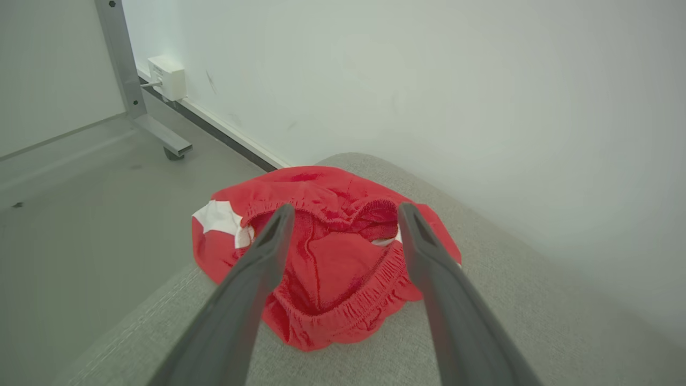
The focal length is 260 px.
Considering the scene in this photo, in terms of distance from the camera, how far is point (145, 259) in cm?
48.1

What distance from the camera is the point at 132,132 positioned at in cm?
71.3

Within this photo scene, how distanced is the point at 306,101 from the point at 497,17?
0.342 m

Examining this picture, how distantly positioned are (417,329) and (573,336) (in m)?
0.204

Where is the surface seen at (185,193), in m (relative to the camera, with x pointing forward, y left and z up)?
(0.616, 0.382, 0.028)

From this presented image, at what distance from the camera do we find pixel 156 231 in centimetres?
52.5

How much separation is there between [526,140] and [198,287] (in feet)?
1.577

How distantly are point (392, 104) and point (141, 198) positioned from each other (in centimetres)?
57.9

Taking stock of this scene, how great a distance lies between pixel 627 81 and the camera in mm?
315

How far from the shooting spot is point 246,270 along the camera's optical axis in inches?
2.95

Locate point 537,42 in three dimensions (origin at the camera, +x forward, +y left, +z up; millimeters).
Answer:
(337, -262, 220)

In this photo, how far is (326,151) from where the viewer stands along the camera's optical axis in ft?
1.858

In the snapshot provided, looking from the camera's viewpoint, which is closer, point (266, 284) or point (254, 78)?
point (266, 284)

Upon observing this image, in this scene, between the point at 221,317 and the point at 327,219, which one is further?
the point at 327,219

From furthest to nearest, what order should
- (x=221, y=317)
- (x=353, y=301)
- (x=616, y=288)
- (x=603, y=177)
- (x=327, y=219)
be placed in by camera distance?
(x=616, y=288), (x=603, y=177), (x=327, y=219), (x=353, y=301), (x=221, y=317)

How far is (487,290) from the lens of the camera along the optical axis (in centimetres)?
29.1

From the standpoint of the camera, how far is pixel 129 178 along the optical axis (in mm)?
600
